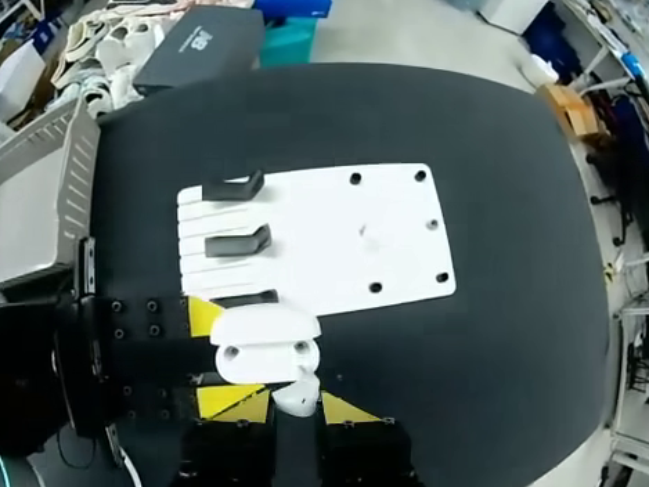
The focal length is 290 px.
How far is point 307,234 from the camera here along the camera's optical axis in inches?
12.02

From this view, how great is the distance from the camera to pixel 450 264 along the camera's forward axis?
31.5cm

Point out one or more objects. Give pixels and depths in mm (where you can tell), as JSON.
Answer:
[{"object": "open case", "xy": [263, 343], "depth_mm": 128}, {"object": "white earbud", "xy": [295, 397]}]

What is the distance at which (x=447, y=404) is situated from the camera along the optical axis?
288 mm

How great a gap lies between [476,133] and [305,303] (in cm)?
34.8

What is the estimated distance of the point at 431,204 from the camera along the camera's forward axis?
328 millimetres

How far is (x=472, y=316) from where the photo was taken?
0.312 meters

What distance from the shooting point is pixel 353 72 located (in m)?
0.374

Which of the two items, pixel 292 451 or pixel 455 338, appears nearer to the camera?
pixel 292 451

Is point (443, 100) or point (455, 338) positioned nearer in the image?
point (455, 338)

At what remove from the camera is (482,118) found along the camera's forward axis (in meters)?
0.384

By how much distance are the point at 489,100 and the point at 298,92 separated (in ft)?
1.044

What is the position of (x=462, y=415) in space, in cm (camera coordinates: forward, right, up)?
(28.6, 17.8, -20.4)

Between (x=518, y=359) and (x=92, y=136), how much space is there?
2.185ft

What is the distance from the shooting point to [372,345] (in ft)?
0.964

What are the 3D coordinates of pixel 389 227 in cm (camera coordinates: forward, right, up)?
(31.6, 7.1, 1.8)

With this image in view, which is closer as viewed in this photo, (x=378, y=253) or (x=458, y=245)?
(x=378, y=253)

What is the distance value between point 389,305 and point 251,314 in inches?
8.23
